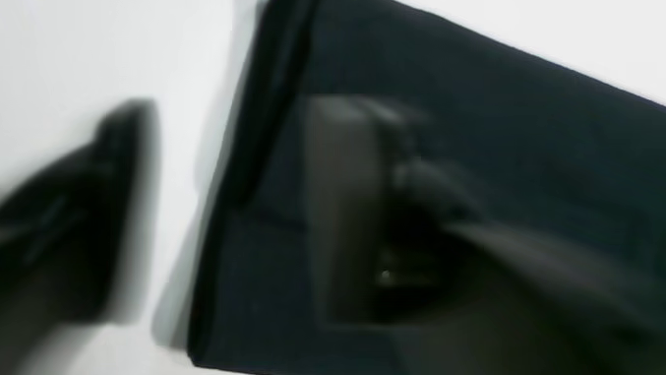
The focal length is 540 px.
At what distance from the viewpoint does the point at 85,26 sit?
0.193 meters

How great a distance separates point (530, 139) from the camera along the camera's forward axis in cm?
25.0

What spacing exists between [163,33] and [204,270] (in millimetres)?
98

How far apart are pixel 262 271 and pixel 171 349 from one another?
0.048 meters

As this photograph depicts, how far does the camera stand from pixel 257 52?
217 millimetres

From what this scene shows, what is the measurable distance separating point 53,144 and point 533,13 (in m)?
0.233

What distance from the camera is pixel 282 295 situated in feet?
0.732

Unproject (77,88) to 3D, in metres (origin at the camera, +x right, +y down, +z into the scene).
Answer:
(-0.099, -0.038, 0.193)

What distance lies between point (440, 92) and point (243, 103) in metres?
0.082

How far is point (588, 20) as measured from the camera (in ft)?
0.965

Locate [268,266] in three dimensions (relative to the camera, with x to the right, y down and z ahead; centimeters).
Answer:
(-2.7, 3.2, 22.0)

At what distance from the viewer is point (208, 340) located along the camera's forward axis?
0.218 meters

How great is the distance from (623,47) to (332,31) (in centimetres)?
17.7

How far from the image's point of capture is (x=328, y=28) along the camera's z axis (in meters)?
0.212

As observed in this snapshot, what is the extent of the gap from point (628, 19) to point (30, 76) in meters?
0.299

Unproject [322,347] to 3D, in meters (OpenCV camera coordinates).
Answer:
(-0.006, 0.067, 0.234)

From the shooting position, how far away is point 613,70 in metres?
0.290

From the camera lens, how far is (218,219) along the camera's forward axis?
216mm
